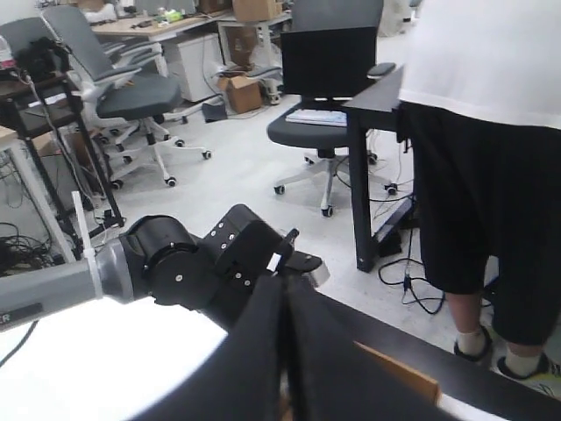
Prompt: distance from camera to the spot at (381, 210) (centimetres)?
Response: The camera is 202.4 cm from the spot at (381, 210).

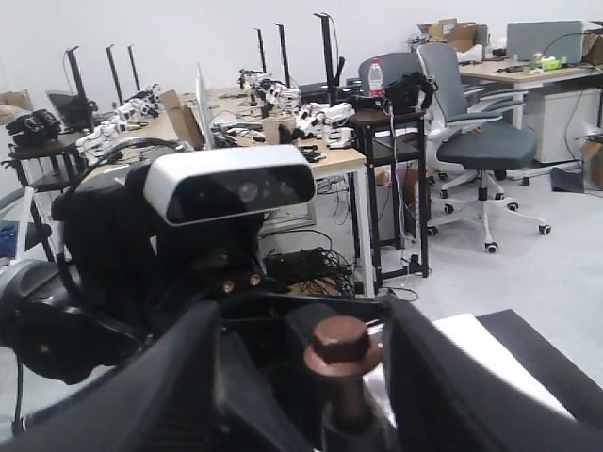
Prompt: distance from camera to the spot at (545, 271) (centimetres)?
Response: The camera is 213.2 cm from the spot at (545, 271).

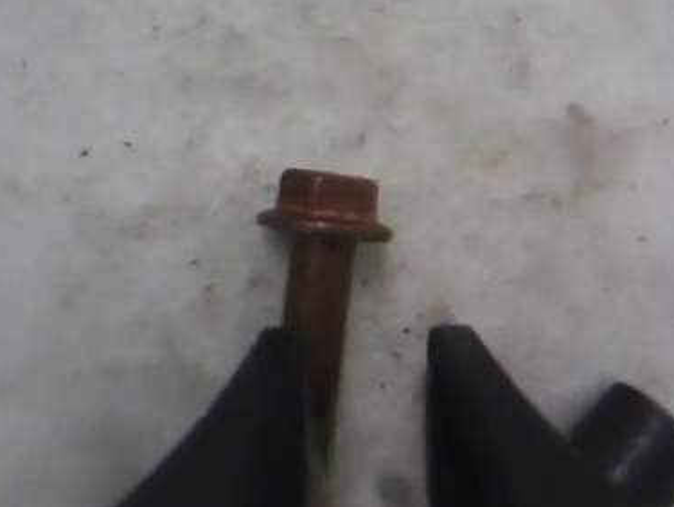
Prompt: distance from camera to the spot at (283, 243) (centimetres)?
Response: The camera is 14.1 cm from the spot at (283, 243).

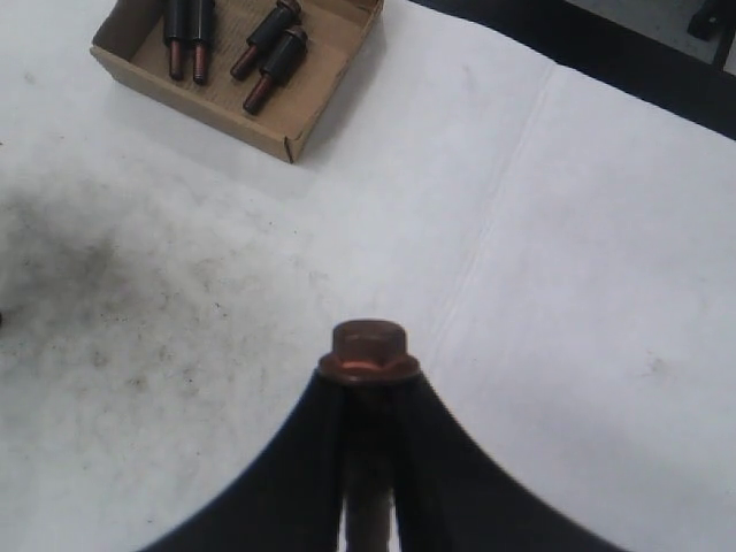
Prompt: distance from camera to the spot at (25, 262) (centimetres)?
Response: The camera is 38.3 cm from the spot at (25, 262).

